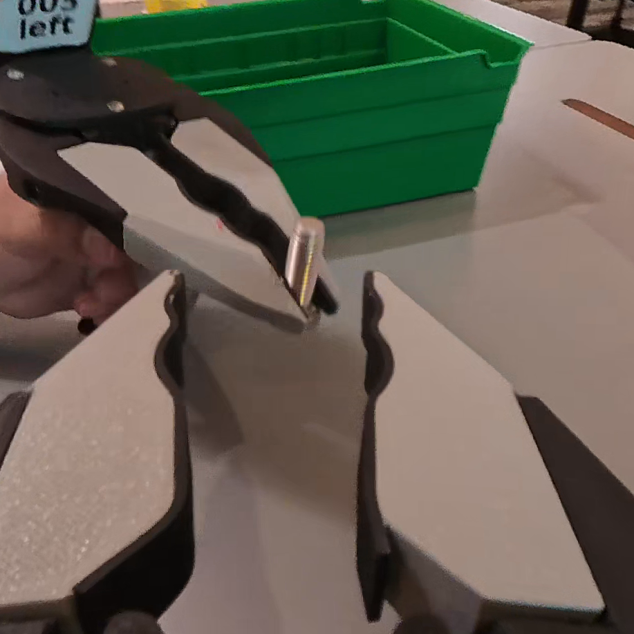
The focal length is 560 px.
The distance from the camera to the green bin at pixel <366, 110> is 0.35 metres.
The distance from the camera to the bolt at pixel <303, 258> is 0.16 metres.
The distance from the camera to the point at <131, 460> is 0.08 metres.
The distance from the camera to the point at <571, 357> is 0.30 metres.
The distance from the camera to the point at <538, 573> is 0.07 metres.
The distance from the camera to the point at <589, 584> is 0.07 metres.
